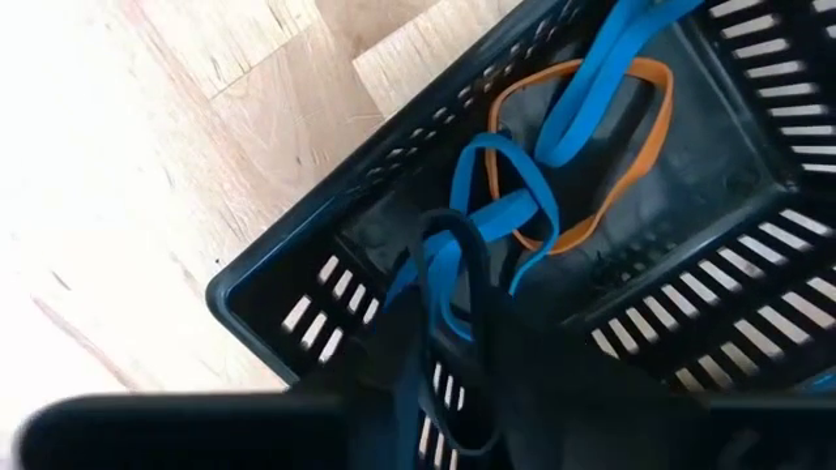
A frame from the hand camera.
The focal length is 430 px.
(1) Does reaching the black basket located at (301, 300) mean moving the hand left or right?
(a) left
(b) right
Solution: (a) left
(2) Robot, how far forward along the tool axis is the black basket located at (301, 300) from your fingertips?
Solution: 0.012 metres
